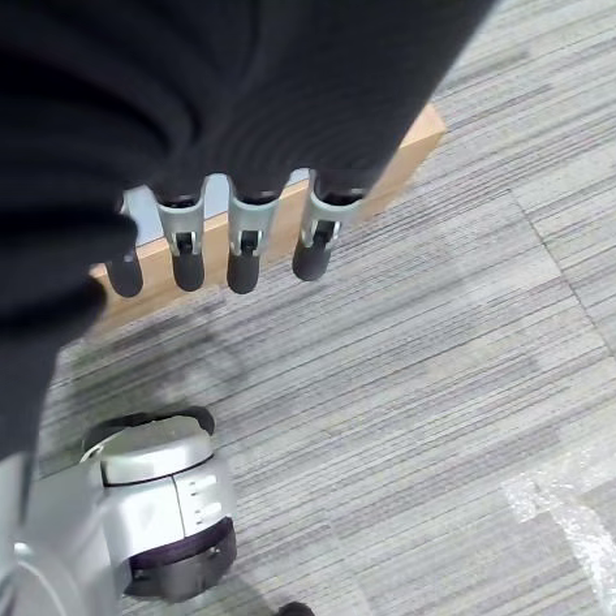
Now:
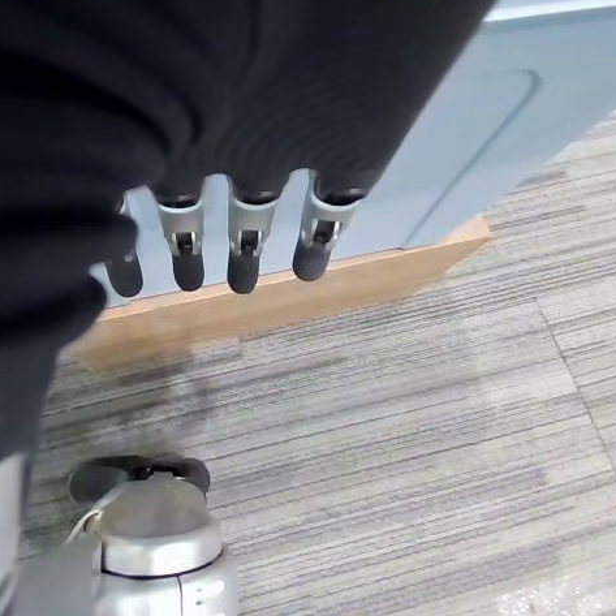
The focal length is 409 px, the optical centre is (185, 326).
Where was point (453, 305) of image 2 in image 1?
[428, 212]
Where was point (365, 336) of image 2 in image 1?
[344, 260]
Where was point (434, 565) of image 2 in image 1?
[437, 463]
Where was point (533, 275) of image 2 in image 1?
[505, 166]
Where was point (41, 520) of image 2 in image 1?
hidden
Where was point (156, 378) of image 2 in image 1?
[148, 338]
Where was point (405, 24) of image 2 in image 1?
on the gripper
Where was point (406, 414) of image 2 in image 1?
[393, 328]
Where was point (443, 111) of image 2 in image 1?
hidden
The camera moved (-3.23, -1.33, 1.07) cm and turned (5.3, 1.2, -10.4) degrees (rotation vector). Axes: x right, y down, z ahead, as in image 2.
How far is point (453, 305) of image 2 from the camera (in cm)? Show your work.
Match in image 1: (428, 212)
Lens distortion: small
With the camera's turn undone = (428, 212) rotated by (-5.3, -1.2, 10.4) degrees = (425, 296)
Parallax in x = 425 - 453 = -28 px
Pixels from centre = 425 - 185 = 240 px
Depth = (focal length * move right - pixels from centre * move ahead) / parallax = (409 * (-3.23) - 240 * 1.07) / (-28) = (-1321.07 - 256.8) / (-28) = -1577.87 / (-28) = 56.4 cm
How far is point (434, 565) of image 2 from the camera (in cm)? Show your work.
Match in image 1: (437, 463)
Lens distortion: small
With the camera's turn undone = (437, 463) rotated by (-5.3, -1.2, 10.4) degrees = (402, 549)
Parallax in x = 402 - 434 = -32 px
Pixels from centre = 402 - 185 = 217 px
Depth = (focal length * move right - pixels from centre * move ahead) / parallax = (409 * (-3.23) - 217 * 1.07) / (-32) = (-1321.07 - 232.19) / (-32) = -1553.26 / (-32) = 48.5 cm
